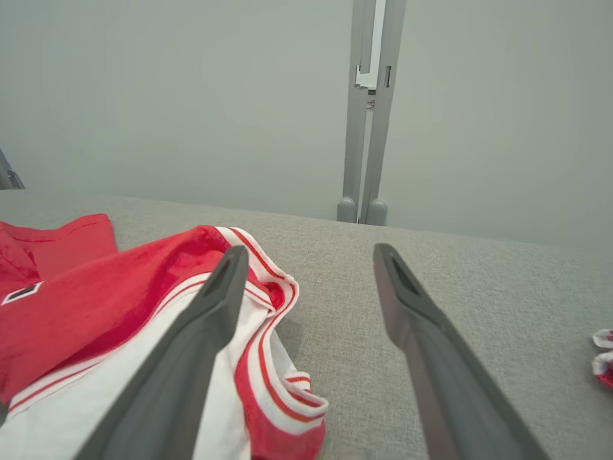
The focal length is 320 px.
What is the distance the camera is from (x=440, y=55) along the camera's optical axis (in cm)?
52.0

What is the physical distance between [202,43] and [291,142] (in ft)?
0.816

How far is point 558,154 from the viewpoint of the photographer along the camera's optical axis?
56.6cm

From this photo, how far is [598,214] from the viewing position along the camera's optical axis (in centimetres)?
60.7

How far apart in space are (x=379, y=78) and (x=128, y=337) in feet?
1.833

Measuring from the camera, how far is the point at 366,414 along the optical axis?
7.78 inches

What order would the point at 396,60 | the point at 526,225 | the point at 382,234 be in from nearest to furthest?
1. the point at 382,234
2. the point at 396,60
3. the point at 526,225

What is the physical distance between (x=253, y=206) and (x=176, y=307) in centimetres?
60.6

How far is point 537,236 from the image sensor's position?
659 mm

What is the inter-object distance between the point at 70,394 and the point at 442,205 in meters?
0.674

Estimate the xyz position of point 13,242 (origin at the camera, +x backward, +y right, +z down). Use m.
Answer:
(-0.289, -0.283, 0.012)

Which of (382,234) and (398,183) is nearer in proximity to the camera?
(382,234)

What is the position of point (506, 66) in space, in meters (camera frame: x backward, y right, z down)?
(-0.508, 0.327, -0.267)

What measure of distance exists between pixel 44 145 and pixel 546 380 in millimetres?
1084

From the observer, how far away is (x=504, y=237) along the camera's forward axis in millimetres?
676

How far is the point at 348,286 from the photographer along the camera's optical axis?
0.291 metres

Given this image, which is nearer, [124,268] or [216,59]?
[124,268]

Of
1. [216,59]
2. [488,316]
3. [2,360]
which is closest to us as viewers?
[2,360]

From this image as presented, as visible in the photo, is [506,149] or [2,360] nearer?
[2,360]

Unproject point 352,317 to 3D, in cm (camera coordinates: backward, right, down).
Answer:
(-25.9, 3.8, 7.2)

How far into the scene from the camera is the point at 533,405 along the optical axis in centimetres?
20.3

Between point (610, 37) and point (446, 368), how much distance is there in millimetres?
665

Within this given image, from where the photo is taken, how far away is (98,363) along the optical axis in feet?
0.539
